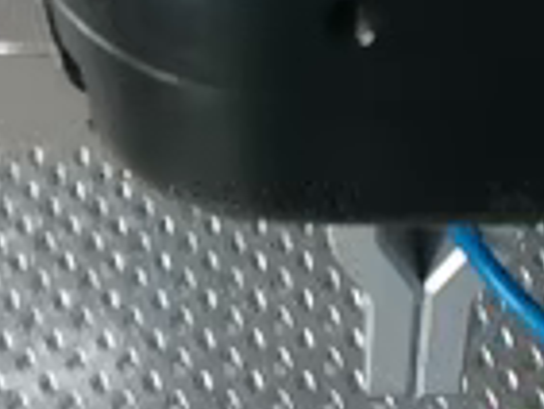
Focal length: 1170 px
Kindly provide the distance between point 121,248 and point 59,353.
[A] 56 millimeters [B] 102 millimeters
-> A
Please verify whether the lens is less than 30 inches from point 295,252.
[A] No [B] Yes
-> B
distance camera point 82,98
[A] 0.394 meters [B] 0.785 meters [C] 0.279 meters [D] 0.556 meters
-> D
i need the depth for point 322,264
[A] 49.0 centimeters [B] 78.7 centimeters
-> A
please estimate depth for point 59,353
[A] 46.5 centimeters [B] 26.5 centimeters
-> A
